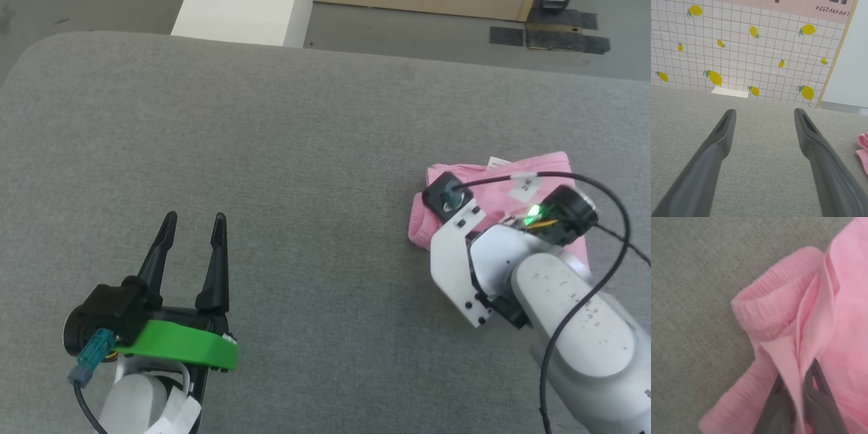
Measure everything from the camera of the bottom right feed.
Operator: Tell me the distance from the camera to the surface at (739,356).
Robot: 12.4 cm.
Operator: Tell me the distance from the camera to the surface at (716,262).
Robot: 12.9 cm.
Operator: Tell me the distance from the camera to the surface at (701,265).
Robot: 12.8 cm.
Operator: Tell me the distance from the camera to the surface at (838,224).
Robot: 14.2 cm.
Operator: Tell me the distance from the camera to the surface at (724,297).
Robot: 12.7 cm.
